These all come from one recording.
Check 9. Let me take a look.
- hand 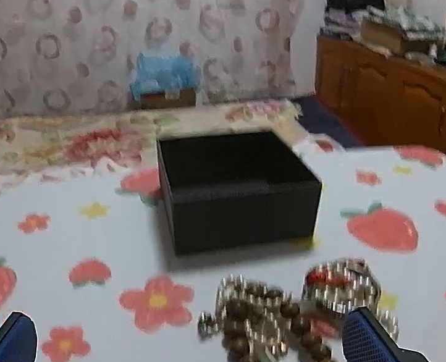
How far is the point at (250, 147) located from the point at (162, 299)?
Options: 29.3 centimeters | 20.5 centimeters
20.5 centimeters
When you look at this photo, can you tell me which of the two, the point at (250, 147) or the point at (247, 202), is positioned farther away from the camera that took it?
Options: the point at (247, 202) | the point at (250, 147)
the point at (250, 147)
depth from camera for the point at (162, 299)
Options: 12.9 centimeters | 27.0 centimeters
27.0 centimeters
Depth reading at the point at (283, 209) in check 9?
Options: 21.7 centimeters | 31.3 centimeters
31.3 centimeters
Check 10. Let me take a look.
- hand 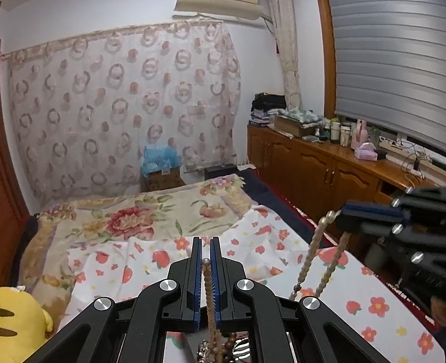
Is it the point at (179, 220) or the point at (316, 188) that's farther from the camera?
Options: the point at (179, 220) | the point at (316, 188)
the point at (316, 188)
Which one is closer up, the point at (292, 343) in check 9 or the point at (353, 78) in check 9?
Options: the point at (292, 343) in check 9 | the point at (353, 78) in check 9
the point at (292, 343) in check 9
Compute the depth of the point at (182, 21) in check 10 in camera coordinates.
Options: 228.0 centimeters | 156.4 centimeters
156.4 centimeters
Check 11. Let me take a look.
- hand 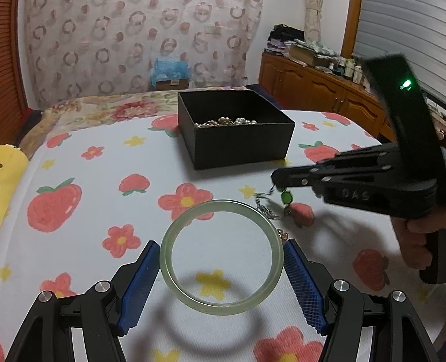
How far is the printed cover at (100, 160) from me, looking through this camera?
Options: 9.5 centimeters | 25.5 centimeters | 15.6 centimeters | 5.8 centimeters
25.5 centimeters
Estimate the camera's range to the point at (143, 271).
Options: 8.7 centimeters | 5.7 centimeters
8.7 centimeters
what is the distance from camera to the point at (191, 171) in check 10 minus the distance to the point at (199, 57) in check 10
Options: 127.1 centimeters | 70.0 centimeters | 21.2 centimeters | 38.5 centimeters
38.5 centimeters
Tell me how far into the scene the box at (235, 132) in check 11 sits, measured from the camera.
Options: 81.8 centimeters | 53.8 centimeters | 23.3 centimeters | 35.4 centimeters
23.3 centimeters
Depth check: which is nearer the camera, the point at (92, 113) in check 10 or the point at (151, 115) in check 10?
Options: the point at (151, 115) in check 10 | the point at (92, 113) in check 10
the point at (92, 113) in check 10
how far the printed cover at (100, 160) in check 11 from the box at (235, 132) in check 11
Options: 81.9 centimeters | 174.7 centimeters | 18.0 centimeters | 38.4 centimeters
18.0 centimeters
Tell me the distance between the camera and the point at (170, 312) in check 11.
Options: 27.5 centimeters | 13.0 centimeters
13.0 centimeters
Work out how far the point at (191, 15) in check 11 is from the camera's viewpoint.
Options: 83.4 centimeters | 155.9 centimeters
155.9 centimeters
